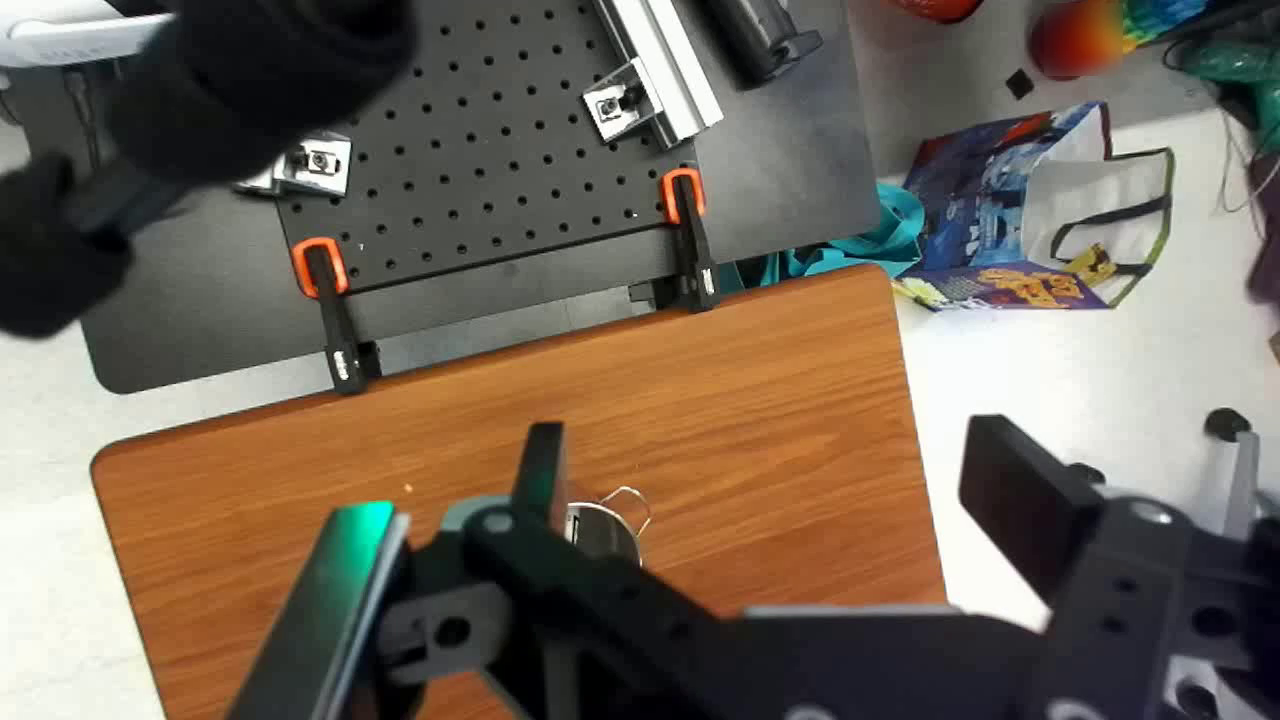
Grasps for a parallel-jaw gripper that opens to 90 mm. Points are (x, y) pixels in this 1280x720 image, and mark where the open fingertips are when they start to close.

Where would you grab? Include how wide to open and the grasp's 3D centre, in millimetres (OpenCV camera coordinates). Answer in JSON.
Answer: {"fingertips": [[669, 245], [712, 232]], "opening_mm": 36, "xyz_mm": [38, -95, 561]}

